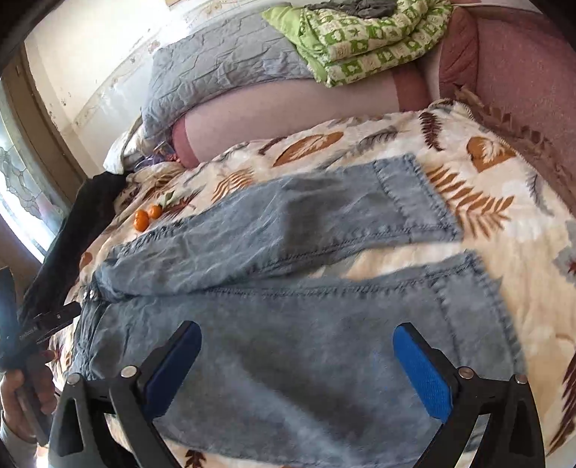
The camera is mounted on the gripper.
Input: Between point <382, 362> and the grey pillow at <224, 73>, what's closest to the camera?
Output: Point <382, 362> is the nearer one.
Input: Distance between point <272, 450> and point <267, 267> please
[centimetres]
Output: The distance is about 17.2 centimetres.
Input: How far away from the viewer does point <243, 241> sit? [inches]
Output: 11.1 inches from the camera.
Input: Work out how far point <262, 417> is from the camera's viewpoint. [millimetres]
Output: Maybe 133 millimetres.
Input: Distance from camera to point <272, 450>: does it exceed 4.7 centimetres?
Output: Yep.
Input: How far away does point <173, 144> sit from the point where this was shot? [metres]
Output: 0.695 metres.
